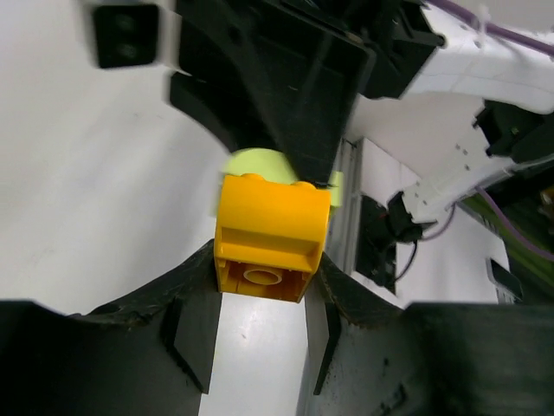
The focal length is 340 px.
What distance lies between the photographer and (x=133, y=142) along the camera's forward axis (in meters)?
0.527

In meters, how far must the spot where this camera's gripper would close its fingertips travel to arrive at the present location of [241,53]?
0.090

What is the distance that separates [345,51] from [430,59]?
14.8 cm

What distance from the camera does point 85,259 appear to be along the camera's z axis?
16.47 inches

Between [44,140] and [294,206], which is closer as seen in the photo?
[294,206]

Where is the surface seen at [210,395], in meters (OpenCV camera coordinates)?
(-0.084, 0.233, 0.426)

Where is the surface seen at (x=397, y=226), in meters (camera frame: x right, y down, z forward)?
(0.224, 0.029, 0.631)

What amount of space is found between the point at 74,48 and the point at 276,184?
600 mm

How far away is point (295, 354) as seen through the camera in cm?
51.5

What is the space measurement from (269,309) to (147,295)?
459 mm

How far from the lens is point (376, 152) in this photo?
0.886 metres

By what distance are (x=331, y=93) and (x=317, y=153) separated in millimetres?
41

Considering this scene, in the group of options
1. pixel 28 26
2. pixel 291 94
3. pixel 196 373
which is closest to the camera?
pixel 196 373

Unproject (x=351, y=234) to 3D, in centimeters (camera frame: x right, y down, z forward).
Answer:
(15.4, 4.8, 70.0)

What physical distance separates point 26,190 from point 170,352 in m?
0.453

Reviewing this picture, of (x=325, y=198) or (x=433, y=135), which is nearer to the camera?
(x=325, y=198)

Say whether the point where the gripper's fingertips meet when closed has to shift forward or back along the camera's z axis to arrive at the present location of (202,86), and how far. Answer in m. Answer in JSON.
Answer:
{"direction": "forward", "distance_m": 0.053}

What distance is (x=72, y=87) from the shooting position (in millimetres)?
514

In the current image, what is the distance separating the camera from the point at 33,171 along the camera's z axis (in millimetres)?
431

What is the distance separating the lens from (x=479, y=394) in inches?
1.13

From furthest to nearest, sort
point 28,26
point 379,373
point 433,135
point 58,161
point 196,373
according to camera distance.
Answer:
1. point 433,135
2. point 28,26
3. point 58,161
4. point 196,373
5. point 379,373

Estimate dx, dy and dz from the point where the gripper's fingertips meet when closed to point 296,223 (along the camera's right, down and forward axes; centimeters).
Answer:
(1.2, -1.3, -3.8)

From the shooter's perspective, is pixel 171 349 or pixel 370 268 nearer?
pixel 171 349

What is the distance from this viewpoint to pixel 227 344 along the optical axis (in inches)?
18.33

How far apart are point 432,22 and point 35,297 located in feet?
1.576

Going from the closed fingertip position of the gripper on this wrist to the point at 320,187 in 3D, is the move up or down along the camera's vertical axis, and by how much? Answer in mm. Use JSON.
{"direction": "up", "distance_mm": 26}

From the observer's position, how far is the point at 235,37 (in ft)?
0.519
